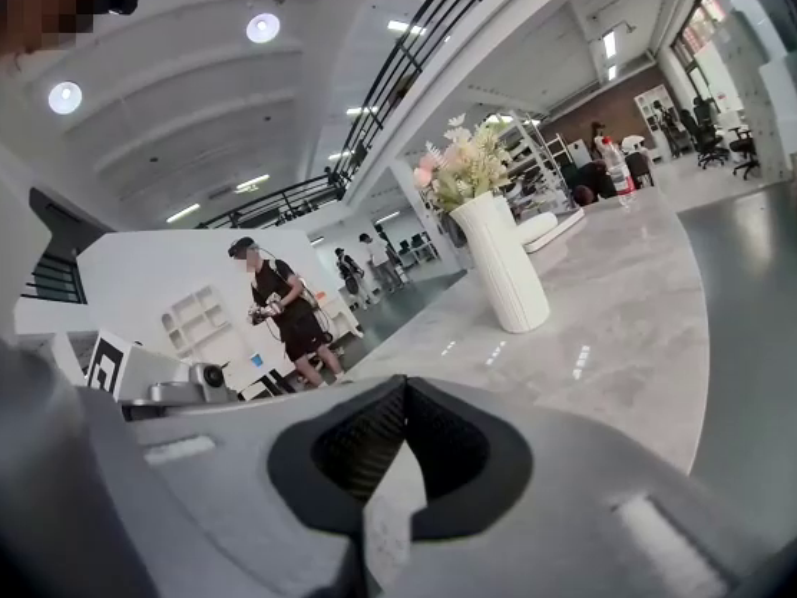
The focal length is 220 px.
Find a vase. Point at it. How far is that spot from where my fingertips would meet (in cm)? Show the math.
Where the fingertips would meet: pixel (389, 372), depth ~ 10.7 cm
Vase: pixel (511, 283), depth ~ 32.5 cm
Forward = object depth - fingertip depth = 32.5 - 10.7 = 21.8 cm
Right of the fingertips ~ 17.9 cm
Down from the fingertips ~ -3.3 cm
Total distance = sqrt(forward**2 + right**2 + down**2) = sqrt(21.8**2 + 17.9**2 + (-3.3)**2) = 28.4 cm
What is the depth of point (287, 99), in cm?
479.8
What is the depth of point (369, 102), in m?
3.58
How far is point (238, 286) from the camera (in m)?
2.93
